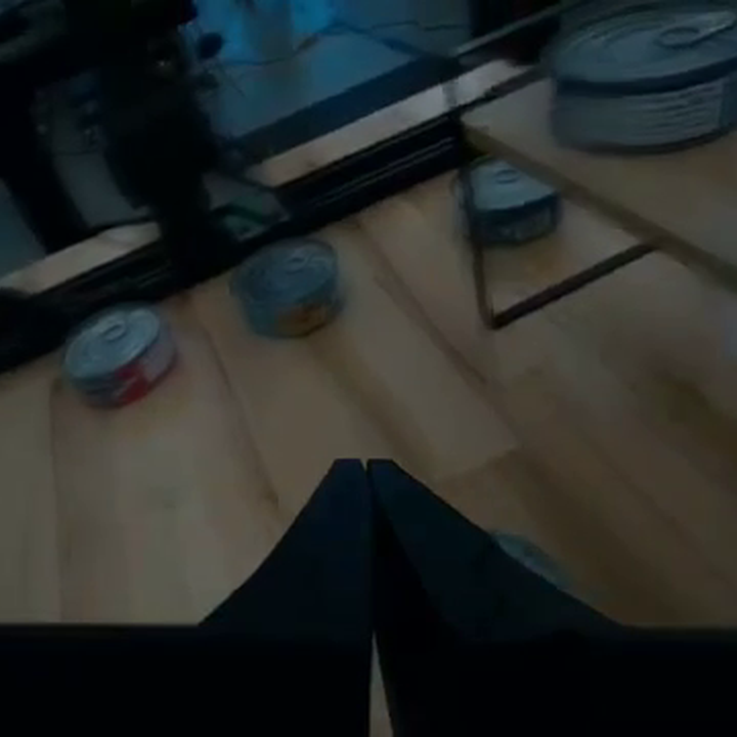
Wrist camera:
Q1. Width of the blue tin near (287, 293) please.
Options: 135 millimeters | 77 millimeters
A1. 77 millimeters

Q2. What's the camera depth reading for the blue tin near (287, 293)?
Options: 491 millimeters | 336 millimeters
A2. 491 millimeters

